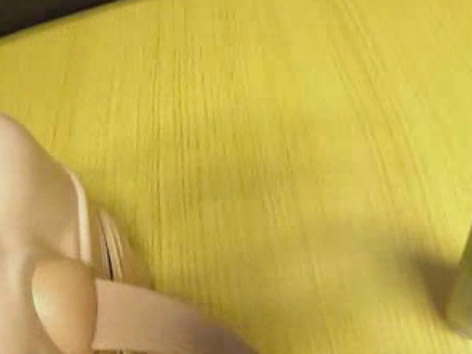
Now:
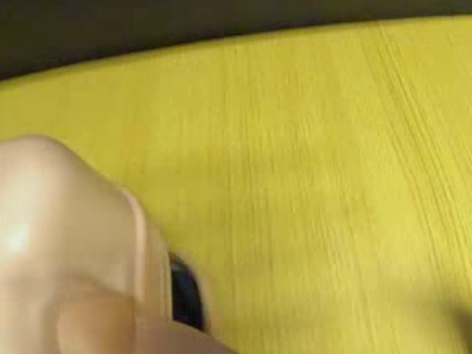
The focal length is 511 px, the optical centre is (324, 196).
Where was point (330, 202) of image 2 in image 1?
[272, 148]
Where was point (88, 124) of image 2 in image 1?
[29, 92]
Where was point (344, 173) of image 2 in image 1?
[288, 116]
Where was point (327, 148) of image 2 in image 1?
[269, 90]
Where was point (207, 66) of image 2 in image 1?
[144, 21]
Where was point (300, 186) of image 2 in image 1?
[239, 133]
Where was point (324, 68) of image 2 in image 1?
[266, 9]
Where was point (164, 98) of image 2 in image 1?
[99, 58]
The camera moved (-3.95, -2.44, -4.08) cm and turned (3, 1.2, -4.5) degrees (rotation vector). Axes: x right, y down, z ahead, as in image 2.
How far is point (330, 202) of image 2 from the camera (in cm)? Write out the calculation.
In image 1: (272, 148)
Lens distortion: too large to triangulate
Depth ≈ 34.9 cm
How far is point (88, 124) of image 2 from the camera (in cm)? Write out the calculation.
In image 1: (29, 92)
Lens distortion: too large to triangulate
Depth ≈ 38.4 cm
